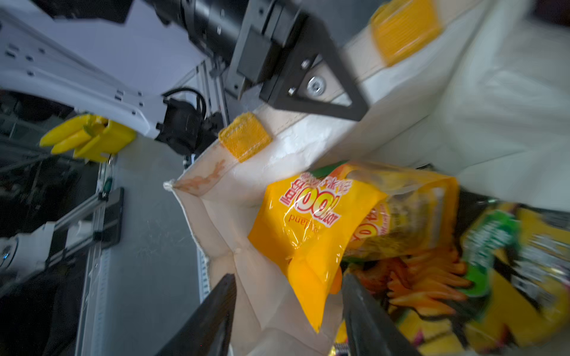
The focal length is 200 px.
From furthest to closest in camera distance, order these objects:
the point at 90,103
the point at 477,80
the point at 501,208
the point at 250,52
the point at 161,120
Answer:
the point at 161,120, the point at 90,103, the point at 501,208, the point at 477,80, the point at 250,52

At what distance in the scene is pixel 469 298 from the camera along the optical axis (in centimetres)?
15.3

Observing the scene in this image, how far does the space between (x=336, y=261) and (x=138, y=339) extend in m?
0.570

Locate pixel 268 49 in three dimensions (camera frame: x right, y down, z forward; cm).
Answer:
(-1.2, -7.2, 12.6)

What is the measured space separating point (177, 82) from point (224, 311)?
2.519 ft

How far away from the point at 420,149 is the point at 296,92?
240 mm

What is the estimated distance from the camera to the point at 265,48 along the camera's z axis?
0.126m

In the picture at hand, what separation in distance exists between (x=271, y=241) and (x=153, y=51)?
0.663m

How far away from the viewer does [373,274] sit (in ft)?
0.678

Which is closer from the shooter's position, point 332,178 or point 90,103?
point 332,178

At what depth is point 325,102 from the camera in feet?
0.521

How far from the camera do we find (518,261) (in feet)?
0.500

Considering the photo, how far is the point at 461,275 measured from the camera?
0.148m

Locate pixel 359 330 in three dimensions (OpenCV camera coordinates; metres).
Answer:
(0.026, 0.055, 0.074)

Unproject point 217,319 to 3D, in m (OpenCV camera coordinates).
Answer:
(-0.025, 0.050, 0.071)

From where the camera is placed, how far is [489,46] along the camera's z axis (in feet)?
0.430

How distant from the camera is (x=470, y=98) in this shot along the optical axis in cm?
16.2

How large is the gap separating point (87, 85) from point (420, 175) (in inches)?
17.08

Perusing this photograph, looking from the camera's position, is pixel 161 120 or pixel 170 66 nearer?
pixel 161 120

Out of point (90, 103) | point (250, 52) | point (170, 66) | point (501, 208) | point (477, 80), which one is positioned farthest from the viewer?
point (170, 66)

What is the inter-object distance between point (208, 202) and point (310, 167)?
112mm

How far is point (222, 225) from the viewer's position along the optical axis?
0.208 m
